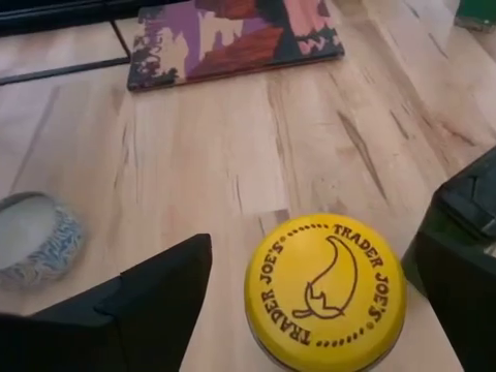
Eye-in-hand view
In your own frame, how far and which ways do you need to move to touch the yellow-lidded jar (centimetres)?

0 cm right, 0 cm down and 2 cm back in the hand's frame.

